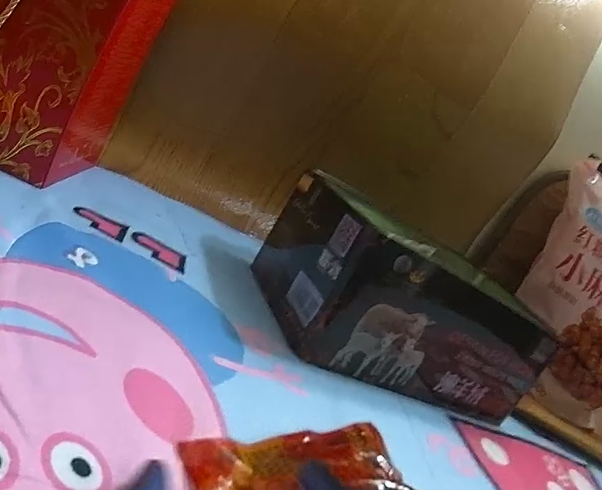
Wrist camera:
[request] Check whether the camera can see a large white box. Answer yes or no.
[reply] No
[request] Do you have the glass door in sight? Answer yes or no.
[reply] No
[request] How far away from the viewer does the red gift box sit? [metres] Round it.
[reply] 0.28 m
